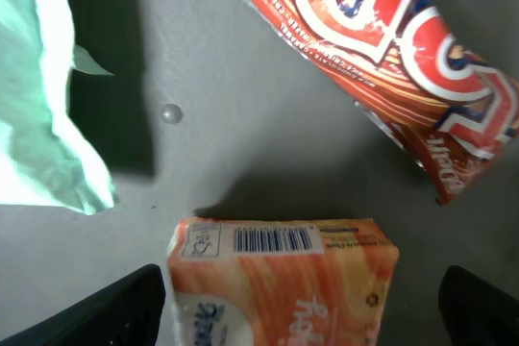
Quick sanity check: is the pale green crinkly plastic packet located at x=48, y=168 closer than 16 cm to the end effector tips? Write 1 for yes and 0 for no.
1
